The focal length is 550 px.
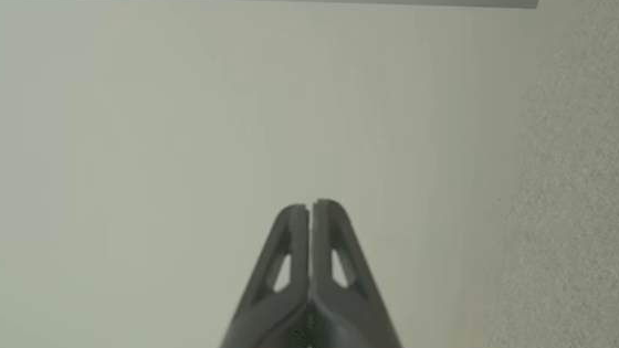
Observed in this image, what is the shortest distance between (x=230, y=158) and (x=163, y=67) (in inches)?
6.54

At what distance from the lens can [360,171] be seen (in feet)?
2.69

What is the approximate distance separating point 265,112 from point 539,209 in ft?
1.61

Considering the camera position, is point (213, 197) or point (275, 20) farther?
point (213, 197)

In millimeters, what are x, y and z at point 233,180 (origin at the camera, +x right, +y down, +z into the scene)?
(-117, 10, 836)

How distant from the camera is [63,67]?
28.23 inches

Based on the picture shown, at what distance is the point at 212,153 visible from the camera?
0.81m

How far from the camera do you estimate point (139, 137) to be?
789 mm

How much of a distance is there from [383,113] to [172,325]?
22.55 inches

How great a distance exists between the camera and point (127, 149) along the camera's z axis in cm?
79.8

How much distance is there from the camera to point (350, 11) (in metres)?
0.68

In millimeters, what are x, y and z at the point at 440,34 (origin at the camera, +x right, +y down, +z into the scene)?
(168, -179, 697)

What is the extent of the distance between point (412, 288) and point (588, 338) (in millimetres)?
701

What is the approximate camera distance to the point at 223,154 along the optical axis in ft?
2.65

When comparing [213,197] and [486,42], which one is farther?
[213,197]

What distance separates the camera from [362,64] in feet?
2.38

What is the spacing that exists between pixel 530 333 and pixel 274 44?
1.617 ft

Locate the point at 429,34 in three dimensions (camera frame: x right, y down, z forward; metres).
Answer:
(0.154, -0.179, 0.698)

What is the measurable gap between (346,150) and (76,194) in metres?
0.42

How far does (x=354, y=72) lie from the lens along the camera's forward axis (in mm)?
730
